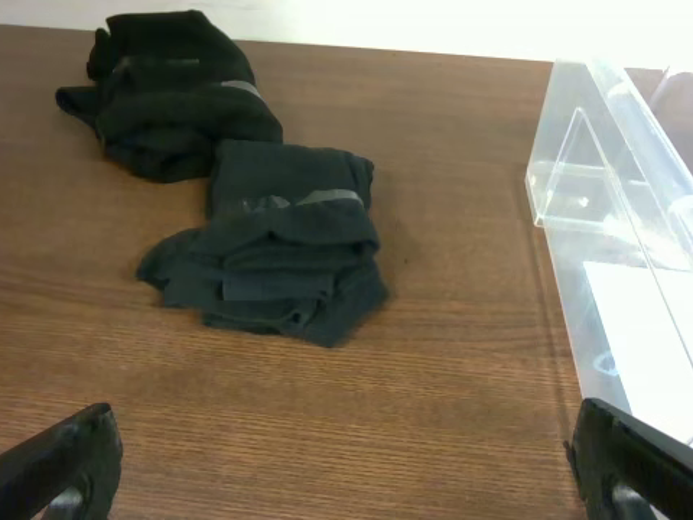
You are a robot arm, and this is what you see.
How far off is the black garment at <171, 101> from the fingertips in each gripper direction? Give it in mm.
134 millimetres to the left, 26 millimetres up and 295 millimetres forward to reach the black garment at <171, 101>.
